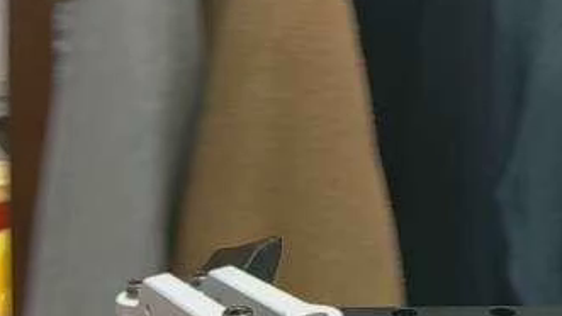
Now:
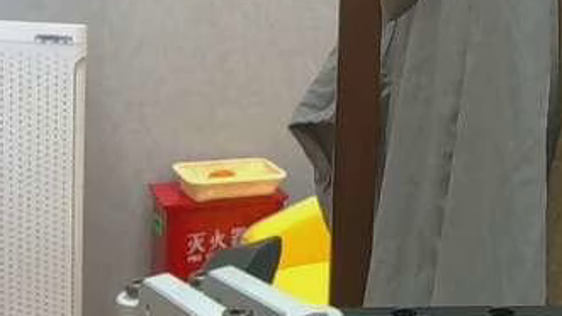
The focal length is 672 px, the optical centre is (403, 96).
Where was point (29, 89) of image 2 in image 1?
out of view
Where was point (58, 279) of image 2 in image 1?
out of view
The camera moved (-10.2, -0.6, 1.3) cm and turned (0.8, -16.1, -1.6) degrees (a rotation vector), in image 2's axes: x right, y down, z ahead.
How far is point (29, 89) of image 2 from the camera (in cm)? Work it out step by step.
Same point in image 1: out of view, so can't triangulate
Depth by eye ≈ 103.4 cm
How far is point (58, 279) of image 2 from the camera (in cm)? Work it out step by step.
Same point in image 1: out of view, so can't triangulate
Depth by eye ≈ 109.2 cm
